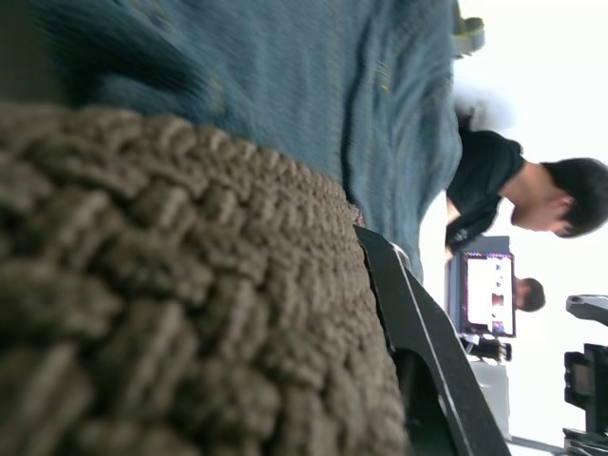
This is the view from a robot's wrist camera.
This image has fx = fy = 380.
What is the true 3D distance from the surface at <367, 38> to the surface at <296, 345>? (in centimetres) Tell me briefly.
About 18.9 cm apart.
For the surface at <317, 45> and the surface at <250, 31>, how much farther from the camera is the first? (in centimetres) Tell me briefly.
Estimated 4.2 cm.
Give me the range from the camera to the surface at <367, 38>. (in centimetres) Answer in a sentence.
I'd estimate 19.6 cm.
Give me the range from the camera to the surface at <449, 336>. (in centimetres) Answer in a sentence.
I'd estimate 6.2 cm.
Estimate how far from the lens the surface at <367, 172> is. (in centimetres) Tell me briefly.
About 19.9 cm.
